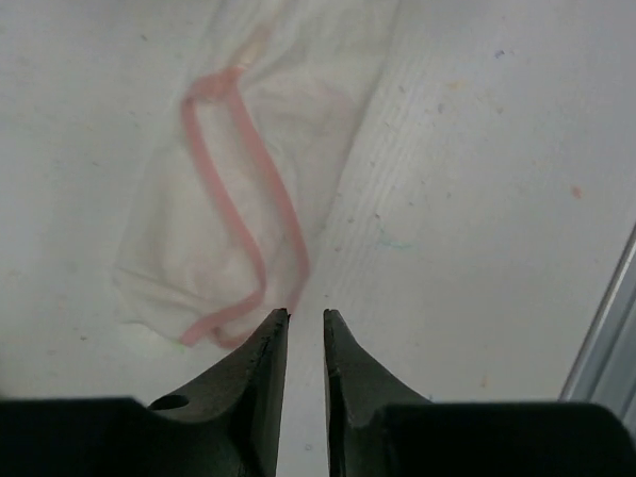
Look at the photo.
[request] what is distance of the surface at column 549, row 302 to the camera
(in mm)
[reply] 255
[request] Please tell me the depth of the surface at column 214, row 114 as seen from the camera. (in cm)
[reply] 22.1
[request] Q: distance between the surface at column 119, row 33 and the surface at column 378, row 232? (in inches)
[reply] 6.7
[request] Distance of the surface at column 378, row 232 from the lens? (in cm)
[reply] 23.9
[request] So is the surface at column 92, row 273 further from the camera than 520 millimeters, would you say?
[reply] Nope
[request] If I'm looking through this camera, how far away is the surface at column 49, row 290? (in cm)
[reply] 22.2
